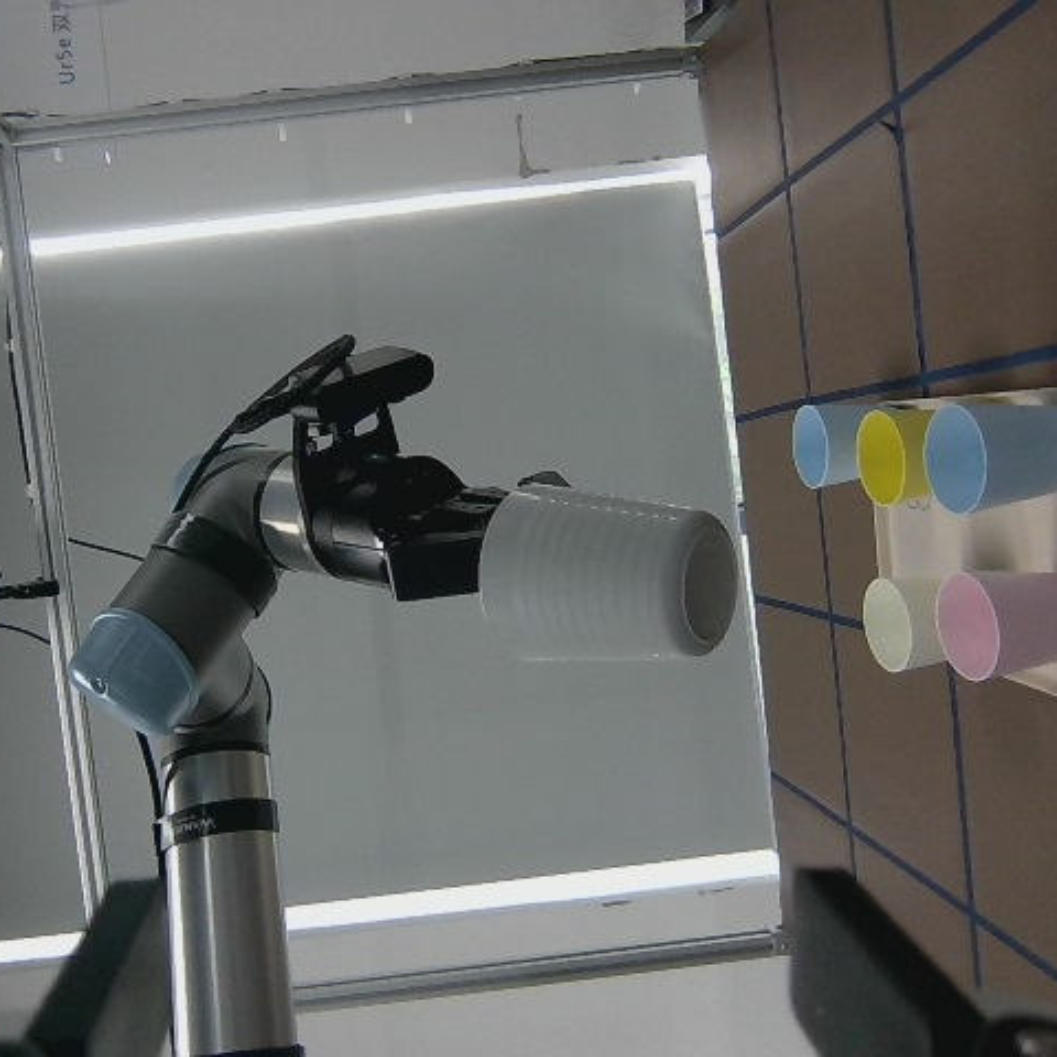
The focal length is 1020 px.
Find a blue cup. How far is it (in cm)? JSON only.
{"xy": [826, 428], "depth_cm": 91.3}
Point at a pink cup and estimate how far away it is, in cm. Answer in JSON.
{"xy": [1003, 622], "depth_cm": 68.1}
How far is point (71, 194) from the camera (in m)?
1.73
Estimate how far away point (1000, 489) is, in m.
0.68
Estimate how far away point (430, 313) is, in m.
1.75
